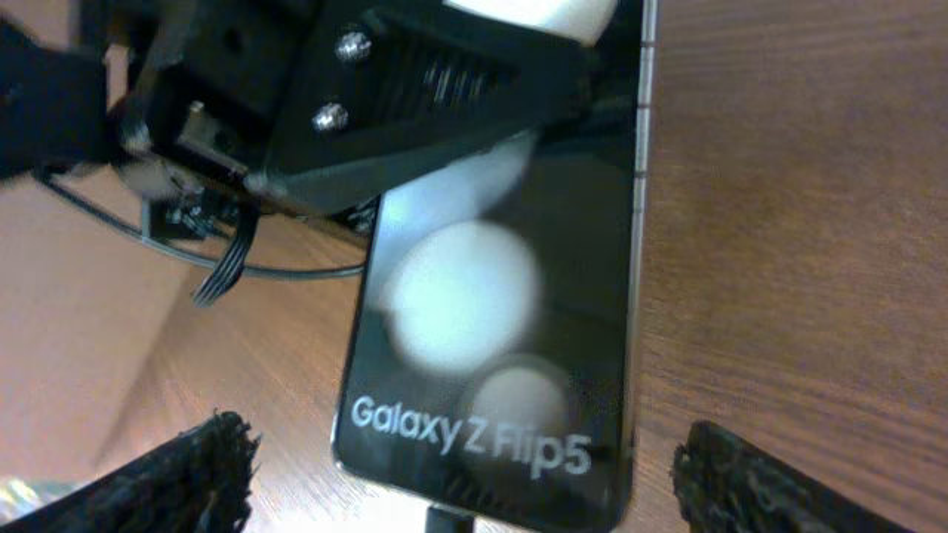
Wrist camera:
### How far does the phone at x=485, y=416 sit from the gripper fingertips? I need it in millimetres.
7 millimetres

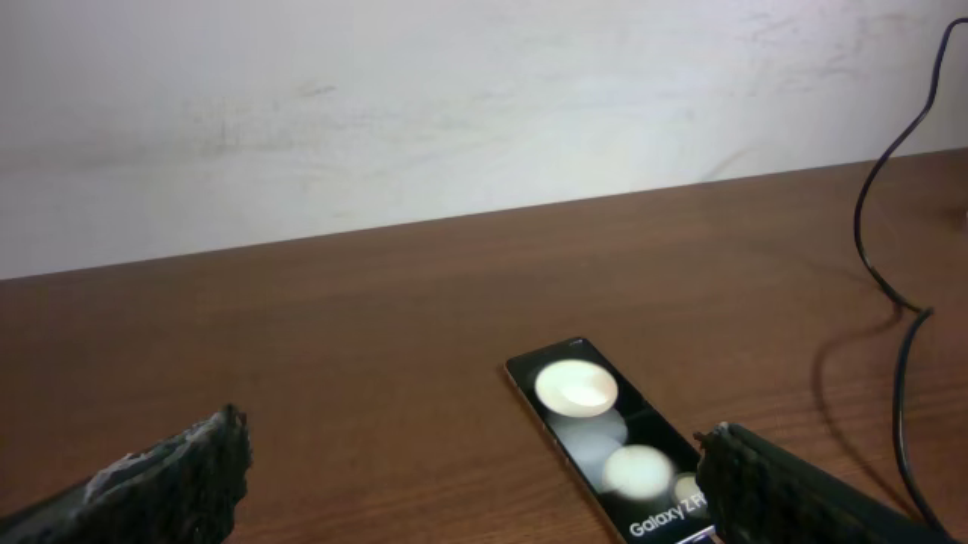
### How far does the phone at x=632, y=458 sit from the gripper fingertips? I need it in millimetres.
224 millimetres

